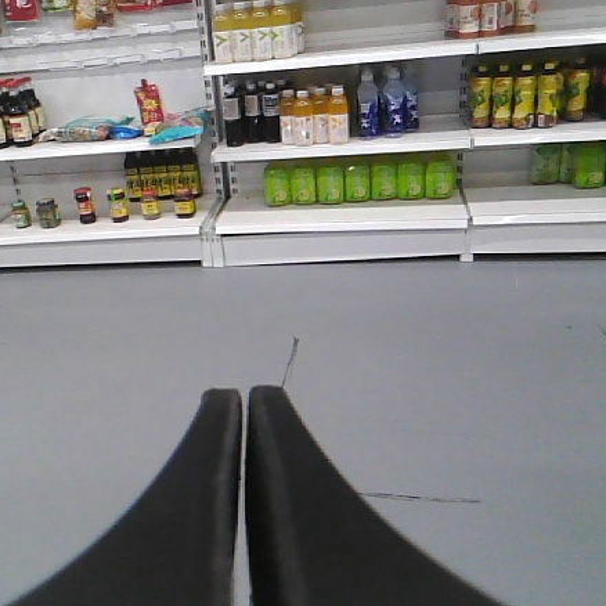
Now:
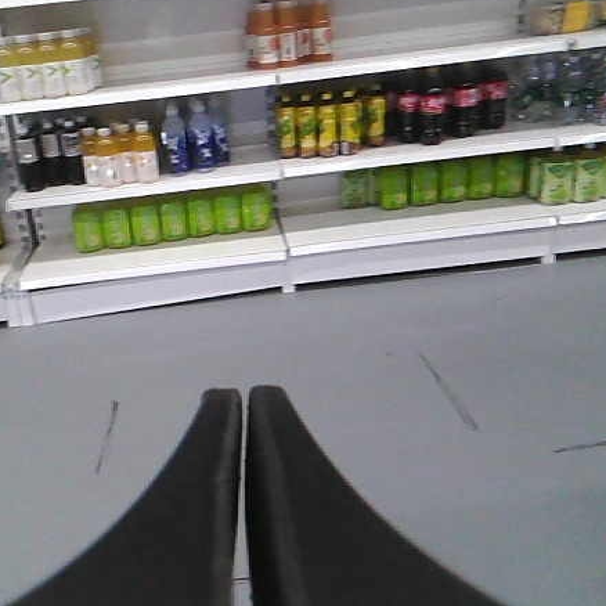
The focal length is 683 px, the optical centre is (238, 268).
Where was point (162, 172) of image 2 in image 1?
[352, 135]
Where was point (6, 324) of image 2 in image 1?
[200, 263]
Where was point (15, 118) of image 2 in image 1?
[221, 79]
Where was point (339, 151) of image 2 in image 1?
[534, 123]
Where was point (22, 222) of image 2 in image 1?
[218, 175]
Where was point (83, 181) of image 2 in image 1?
[278, 140]
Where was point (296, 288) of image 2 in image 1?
[475, 257]
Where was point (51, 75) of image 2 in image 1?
[261, 39]
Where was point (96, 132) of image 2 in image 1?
[295, 94]
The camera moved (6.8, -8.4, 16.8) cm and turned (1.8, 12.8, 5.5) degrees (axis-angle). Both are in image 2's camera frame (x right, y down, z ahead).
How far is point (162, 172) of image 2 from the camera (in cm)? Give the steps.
In image 1: (352, 135)
Lens distortion: small
Corrected for the turn = (352, 135) rotated by (-1.8, -12.8, -5.5) degrees = (186, 156)
Parallax in x = 186 − 162 = 24 px
Pixels from centre = 186 − 238 = -52 px
Depth = (focal length × move right − pixels from centre × move ahead) / parallax = (683 × 6.8 − (-52) × 16.8) / 24 = (4644.4 − (-873.6)) / 24 = 5518 / 24 = 229.9 cm
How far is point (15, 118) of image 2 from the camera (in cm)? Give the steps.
In image 1: (221, 79)
Lens distortion: small
Corrected for the turn = (221, 79) rotated by (-1.8, -12.8, -5.5) degrees = (48, 106)
Parallax in x = 48 − 15 = 33 px
Pixels from centre = 48 − 238 = -190 px
Depth = (focal length × move right − pixels from centre × move ahead) / parallax = (683 × 6.8 − (-190) × 16.8) / 33 = (4644.4 − (-3192)) / 33 = 7836.4 / 33 = 237.5 cm
